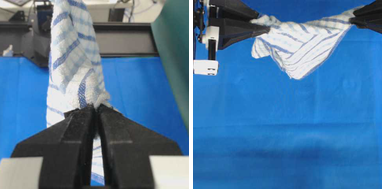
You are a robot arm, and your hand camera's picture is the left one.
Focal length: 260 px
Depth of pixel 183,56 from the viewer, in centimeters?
Its depth is about 63.8 cm.

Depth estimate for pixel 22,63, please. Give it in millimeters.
689 mm, roughly.

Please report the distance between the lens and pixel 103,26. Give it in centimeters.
Close to 76.9 cm.

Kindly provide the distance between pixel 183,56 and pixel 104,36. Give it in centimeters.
About 24.7 cm apart.

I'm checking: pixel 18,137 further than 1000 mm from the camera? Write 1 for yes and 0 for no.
0

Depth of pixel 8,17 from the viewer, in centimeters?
It's roughly 83.9 cm from the lens.

